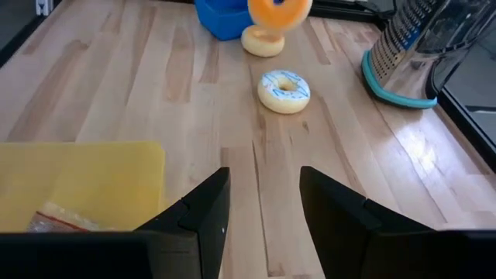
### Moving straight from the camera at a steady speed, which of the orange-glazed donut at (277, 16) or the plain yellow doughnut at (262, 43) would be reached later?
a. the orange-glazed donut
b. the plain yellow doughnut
b

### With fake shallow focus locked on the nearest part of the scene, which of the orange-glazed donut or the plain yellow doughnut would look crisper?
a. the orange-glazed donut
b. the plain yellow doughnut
a

